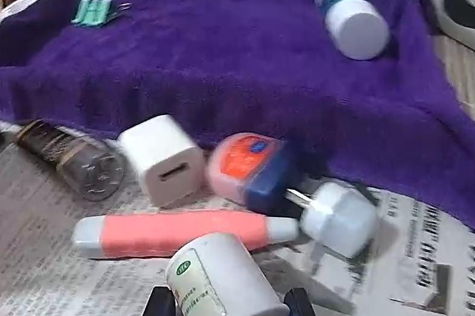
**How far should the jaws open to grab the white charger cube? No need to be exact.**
0.03 meters

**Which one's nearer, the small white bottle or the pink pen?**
the pink pen

